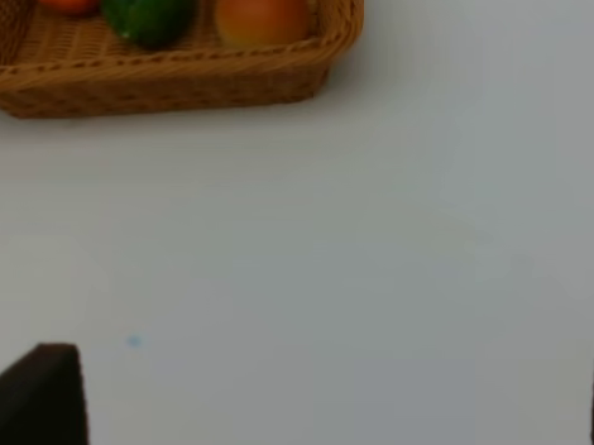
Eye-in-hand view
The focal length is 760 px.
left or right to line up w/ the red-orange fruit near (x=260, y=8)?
left

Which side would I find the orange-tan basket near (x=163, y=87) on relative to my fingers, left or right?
left

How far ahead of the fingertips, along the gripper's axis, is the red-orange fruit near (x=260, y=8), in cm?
around 42.9 cm

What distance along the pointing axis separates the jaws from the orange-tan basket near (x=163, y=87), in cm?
around 39.1 cm

